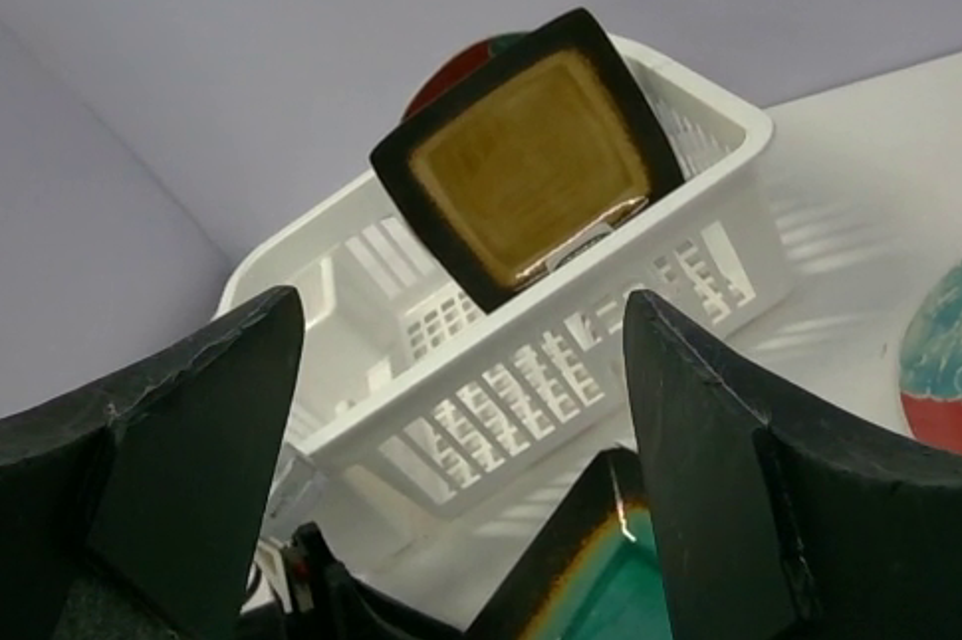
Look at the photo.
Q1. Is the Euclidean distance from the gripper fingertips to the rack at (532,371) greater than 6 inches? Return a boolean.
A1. True

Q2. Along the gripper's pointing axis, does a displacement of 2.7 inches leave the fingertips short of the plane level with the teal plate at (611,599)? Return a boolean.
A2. False

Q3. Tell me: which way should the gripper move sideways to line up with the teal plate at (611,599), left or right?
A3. Right.

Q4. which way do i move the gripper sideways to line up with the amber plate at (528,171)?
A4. Right.

